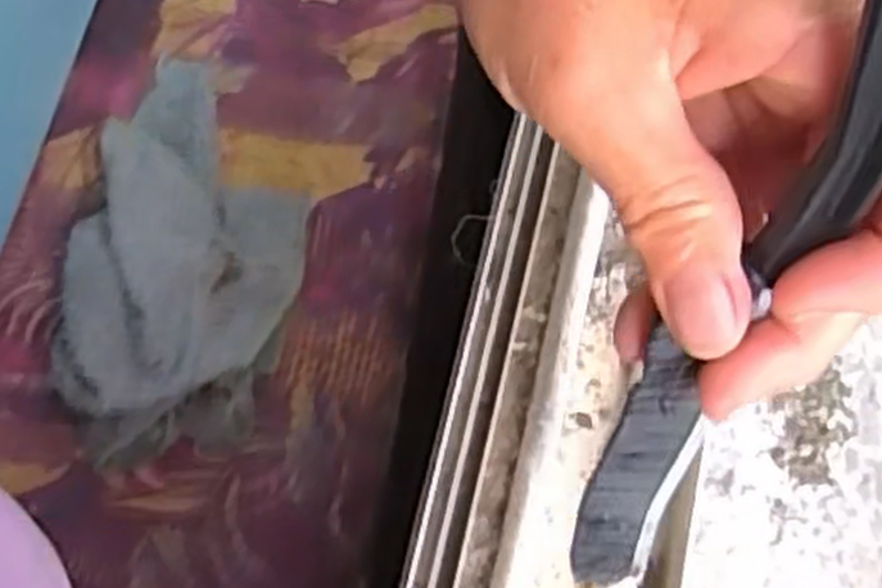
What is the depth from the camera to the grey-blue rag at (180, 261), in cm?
59.7
